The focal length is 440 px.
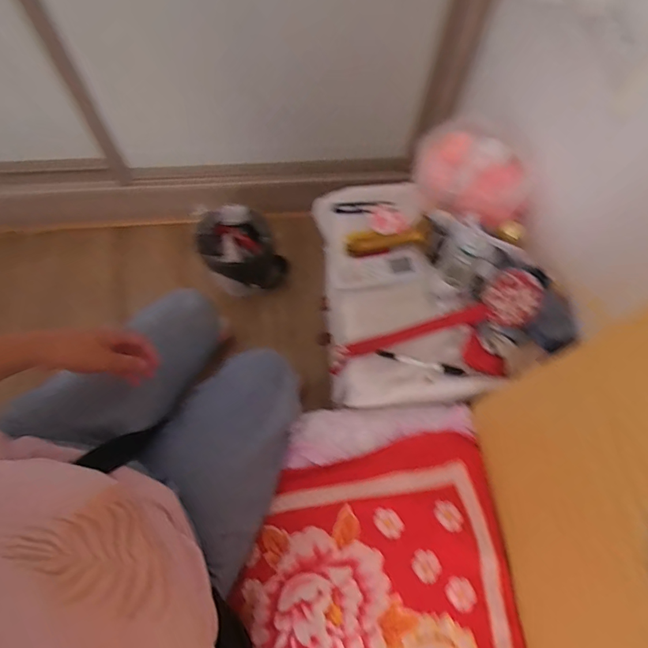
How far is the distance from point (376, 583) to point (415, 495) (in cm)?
11.9

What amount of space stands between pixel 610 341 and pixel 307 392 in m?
0.990

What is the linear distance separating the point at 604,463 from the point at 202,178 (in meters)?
1.135

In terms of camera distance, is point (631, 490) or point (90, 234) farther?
point (90, 234)

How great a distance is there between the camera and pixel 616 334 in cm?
38.8

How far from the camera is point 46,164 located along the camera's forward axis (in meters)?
1.157

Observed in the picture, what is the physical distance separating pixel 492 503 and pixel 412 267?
1.290 feet

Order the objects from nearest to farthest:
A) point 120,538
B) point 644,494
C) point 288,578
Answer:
point 120,538, point 644,494, point 288,578

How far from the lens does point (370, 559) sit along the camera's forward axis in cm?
56.9

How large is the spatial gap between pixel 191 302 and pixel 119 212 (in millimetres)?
726

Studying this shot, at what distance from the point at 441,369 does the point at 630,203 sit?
35.3cm

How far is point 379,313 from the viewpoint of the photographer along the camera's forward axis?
0.727m

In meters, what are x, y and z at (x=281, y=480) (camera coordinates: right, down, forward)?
(-0.064, 0.234, 0.654)

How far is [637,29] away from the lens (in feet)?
1.682

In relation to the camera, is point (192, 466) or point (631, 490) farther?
point (192, 466)

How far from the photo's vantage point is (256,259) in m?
1.173

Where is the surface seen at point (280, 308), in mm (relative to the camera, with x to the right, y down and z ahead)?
(-132, -48, 1332)

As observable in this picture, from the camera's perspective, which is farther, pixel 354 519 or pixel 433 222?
pixel 433 222

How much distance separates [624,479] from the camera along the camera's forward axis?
39.7 cm

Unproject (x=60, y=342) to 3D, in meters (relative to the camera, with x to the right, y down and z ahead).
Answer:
(-0.276, 0.019, 0.458)

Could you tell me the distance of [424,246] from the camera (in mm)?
782

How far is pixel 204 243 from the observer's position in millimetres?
1178

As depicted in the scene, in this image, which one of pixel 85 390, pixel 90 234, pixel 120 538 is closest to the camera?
pixel 120 538
